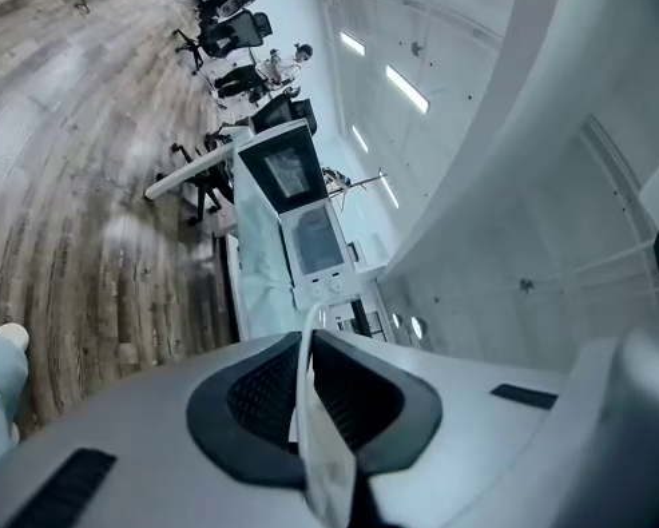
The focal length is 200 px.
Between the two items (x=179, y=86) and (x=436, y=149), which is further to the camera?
(x=436, y=149)

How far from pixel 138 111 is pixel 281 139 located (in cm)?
130.8

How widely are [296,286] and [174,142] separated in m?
1.569

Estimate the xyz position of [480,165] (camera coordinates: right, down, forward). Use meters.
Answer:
(1.155, -0.698, 1.247)

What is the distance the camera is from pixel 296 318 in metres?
0.714

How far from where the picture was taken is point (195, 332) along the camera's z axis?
3.535 feet

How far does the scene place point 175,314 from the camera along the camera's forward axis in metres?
0.954

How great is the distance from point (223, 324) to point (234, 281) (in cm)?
37.7

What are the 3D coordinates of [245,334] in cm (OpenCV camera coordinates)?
(-65.2, 57.7, 149.9)

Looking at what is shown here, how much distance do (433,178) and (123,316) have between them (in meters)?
4.981

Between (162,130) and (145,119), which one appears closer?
(145,119)

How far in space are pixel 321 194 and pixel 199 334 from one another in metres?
1.115

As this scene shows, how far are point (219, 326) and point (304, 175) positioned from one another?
4.047ft

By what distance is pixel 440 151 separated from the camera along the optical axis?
130.81 inches

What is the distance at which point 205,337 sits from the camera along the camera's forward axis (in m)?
1.146

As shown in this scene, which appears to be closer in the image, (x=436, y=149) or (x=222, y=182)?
(x=222, y=182)

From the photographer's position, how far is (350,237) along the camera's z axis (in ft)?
19.341

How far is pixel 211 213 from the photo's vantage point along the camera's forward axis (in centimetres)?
157.9

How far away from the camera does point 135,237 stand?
774mm

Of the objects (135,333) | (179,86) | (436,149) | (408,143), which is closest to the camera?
(135,333)

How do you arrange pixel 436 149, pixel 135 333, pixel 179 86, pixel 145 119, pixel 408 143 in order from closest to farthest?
1. pixel 135 333
2. pixel 145 119
3. pixel 179 86
4. pixel 436 149
5. pixel 408 143

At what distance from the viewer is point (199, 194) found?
1.256 metres

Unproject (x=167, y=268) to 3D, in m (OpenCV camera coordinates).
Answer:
(-0.936, 0.048, 0.971)
